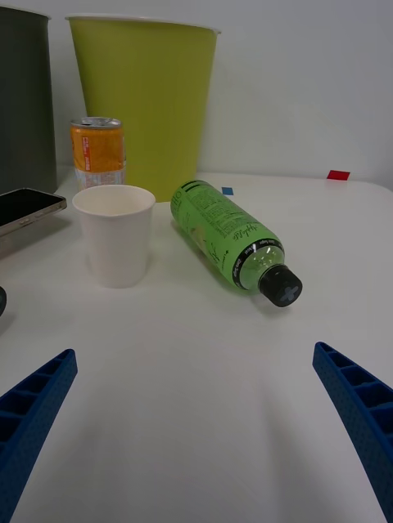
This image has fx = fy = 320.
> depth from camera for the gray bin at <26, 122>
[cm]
The estimated depth of the gray bin at <26, 122> from the camera is 41.3 cm.
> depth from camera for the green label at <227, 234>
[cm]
The estimated depth of the green label at <227, 234> from the camera is 30.2 cm.
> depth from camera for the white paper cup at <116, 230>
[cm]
The estimated depth of the white paper cup at <116, 230> from the camera is 26.6 cm.
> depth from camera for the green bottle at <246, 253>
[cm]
The estimated depth of the green bottle at <246, 253> from the camera is 28.4 cm.
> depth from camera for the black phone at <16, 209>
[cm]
The estimated depth of the black phone at <16, 209> from the camera is 35.0 cm.
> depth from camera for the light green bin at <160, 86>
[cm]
The estimated depth of the light green bin at <160, 86> from the camera is 39.9 cm.
